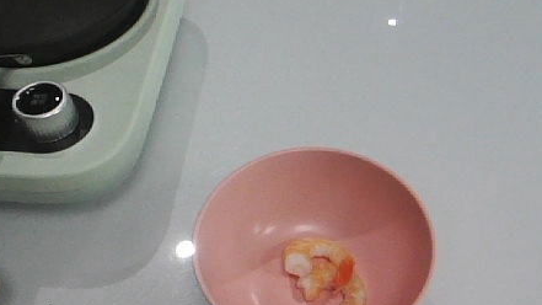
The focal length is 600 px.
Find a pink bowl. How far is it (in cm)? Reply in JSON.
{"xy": [288, 194], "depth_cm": 37.9}
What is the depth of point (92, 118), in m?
0.377
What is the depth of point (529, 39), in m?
0.524
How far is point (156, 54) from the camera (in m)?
0.418
